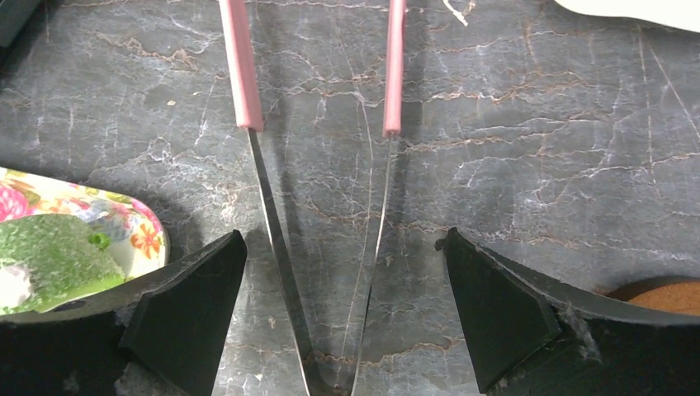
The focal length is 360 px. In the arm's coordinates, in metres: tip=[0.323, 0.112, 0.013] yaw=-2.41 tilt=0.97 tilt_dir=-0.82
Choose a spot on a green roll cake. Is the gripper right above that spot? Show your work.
Green roll cake: at (59, 267)
Spot straight below the gripper: (345, 238)
Offset right in the image: about -0.097 m
Offset up in the image: about -0.009 m
Image right, in the arm's axes = (cos(yaw), sin(yaw)) = (cos(-2.41), sin(-2.41)) = (-0.744, -0.668)
Image up, in the arm's axes = (-sin(yaw), cos(yaw)) = (0.668, -0.744)
Move = offset right * image right + offset up * image up = -0.097 * (-0.744, -0.668) + (-0.009) * (0.668, -0.744) = (0.066, 0.071) m
Target = tip + move = (0.323, 0.112) + (0.066, 0.071) = (0.389, 0.183) m
Distance to move = sqrt(0.066^2 + 0.071^2) = 0.097 m
Lined up (within 0.02 m)? 0.097 >= 0.02, so no
